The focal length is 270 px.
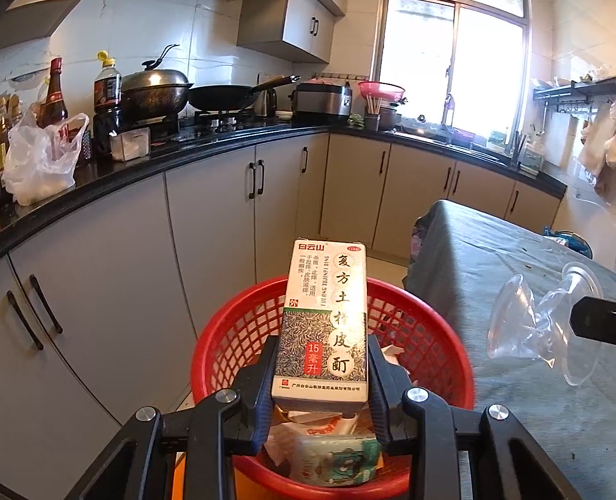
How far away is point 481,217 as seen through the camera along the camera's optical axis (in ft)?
1.682

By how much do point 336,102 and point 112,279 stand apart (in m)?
1.399

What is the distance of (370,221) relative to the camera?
1.613 m

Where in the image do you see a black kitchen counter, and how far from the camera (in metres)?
[217, 149], 0.687 metres

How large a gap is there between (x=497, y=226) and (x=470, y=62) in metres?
1.789

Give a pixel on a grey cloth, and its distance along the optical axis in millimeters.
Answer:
[463,272], 298 millimeters

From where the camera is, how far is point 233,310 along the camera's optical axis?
216 millimetres

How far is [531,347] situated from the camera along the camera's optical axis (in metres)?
0.189

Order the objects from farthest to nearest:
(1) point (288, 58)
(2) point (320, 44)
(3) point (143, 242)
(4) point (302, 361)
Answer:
(1) point (288, 58) > (2) point (320, 44) > (3) point (143, 242) > (4) point (302, 361)

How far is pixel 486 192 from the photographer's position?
1247mm

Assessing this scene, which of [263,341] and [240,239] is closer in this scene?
[263,341]

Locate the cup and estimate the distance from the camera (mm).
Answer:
(542, 327), 215 mm

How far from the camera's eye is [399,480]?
100 millimetres

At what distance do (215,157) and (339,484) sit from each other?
750 millimetres

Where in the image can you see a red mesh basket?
(217, 354)

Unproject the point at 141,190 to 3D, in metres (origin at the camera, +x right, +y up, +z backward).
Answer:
(-0.351, 0.131, -0.491)

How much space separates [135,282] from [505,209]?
1671 mm

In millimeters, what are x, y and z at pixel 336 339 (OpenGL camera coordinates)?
(11, -34, -99)

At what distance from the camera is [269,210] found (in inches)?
42.61

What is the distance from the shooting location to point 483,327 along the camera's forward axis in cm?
21.3

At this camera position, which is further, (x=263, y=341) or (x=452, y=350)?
(x=263, y=341)
